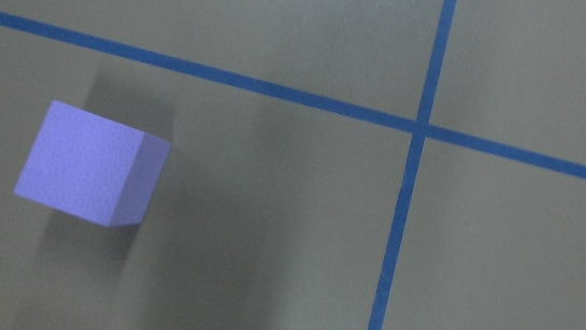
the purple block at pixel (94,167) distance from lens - 306 millimetres
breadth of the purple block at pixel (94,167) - 80 millimetres
